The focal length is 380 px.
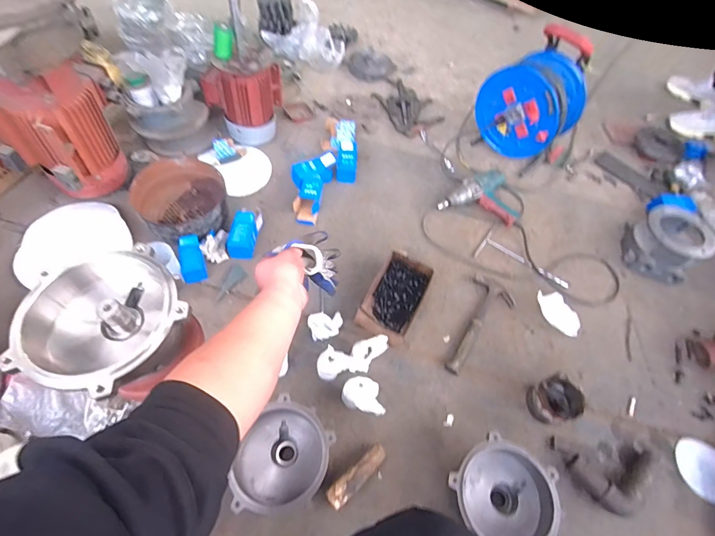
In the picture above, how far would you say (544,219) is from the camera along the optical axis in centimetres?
127.7

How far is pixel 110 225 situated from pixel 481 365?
1135 millimetres

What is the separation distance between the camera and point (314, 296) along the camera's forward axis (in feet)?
3.342

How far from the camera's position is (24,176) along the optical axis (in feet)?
3.737

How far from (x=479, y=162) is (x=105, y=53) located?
1445 mm

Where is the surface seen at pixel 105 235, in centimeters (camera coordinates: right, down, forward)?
(-75.0, -9.7, 113.0)

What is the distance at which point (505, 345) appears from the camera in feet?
3.293

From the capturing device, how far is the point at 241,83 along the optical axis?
115.6cm

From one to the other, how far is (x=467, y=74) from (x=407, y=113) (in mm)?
478

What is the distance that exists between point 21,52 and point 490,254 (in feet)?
4.099

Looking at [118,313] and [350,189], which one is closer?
[118,313]

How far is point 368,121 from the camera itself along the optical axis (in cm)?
148.0

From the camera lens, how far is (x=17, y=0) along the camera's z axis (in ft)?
2.492

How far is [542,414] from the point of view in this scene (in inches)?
34.28

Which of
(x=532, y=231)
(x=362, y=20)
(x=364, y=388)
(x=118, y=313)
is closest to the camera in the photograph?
(x=118, y=313)

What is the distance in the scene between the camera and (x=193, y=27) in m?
1.326

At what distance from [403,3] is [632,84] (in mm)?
1279

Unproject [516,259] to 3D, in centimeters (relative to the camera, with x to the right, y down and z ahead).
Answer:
(48.7, -2.5, 116.4)

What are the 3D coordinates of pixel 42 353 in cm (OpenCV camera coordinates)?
(-40.0, 10.8, 48.2)

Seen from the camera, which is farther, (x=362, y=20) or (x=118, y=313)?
(x=362, y=20)

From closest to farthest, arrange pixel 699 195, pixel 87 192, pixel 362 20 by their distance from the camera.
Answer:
1. pixel 87 192
2. pixel 699 195
3. pixel 362 20

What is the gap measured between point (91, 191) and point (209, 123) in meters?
0.452

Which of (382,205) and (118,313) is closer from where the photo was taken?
(118,313)
